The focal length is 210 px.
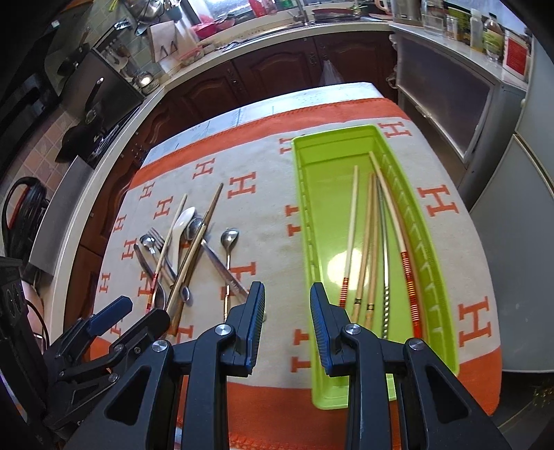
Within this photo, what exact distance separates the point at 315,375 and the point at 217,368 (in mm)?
110

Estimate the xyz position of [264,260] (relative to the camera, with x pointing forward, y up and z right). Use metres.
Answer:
(0.247, -0.026, -0.025)

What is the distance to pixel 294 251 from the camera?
9.49 inches

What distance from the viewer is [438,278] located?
144mm

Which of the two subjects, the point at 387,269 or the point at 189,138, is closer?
the point at 387,269

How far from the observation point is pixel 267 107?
0.428 metres

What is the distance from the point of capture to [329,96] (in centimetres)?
39.0

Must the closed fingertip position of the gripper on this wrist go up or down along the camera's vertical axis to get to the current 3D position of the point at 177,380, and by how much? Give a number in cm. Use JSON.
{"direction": "down", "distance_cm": 2.0}

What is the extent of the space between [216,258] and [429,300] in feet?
0.811

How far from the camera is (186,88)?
75.1cm

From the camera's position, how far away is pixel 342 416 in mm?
144

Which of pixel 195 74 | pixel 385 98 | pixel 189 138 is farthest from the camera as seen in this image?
pixel 195 74

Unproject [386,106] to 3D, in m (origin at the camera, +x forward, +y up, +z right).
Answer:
(0.321, 0.254, 0.195)

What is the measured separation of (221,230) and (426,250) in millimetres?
251

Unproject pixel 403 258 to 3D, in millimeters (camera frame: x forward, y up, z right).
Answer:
(195, -22, 121)

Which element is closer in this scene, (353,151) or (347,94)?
(353,151)

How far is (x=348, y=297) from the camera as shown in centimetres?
20.0

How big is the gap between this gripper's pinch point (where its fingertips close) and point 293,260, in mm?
108

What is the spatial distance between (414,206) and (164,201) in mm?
412

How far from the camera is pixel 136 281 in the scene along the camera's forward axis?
0.297 m

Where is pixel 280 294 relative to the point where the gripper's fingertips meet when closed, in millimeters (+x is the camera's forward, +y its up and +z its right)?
(94, -24, -7)

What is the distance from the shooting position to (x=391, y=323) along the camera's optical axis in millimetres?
175

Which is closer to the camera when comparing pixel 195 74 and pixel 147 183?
pixel 147 183

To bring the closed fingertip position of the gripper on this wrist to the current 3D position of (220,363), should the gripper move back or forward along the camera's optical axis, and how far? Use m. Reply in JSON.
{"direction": "back", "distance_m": 0.066}

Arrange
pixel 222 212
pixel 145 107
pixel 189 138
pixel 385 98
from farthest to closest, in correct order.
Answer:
pixel 145 107, pixel 189 138, pixel 385 98, pixel 222 212

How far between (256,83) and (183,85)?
13.93 inches

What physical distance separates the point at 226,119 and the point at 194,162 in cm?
15.8
